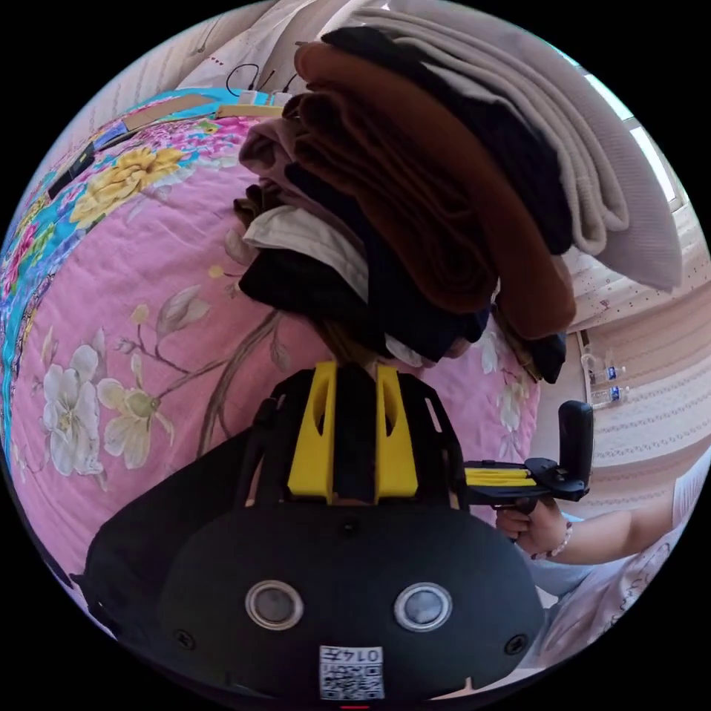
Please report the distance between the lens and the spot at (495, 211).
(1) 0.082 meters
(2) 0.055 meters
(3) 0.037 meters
(1)
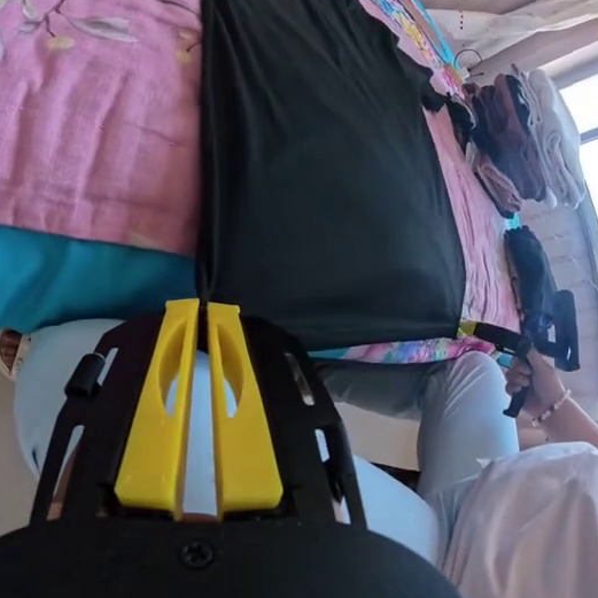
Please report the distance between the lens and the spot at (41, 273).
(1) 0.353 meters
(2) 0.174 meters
(2)
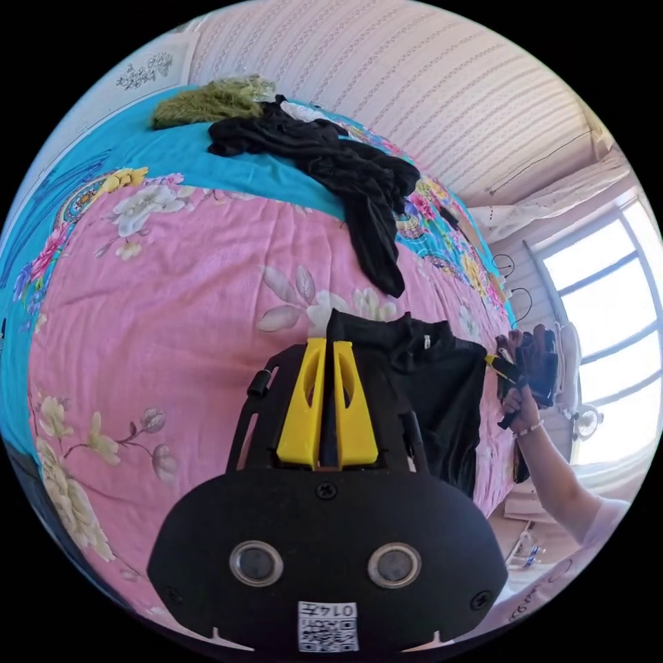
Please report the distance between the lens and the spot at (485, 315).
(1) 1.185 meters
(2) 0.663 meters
(2)
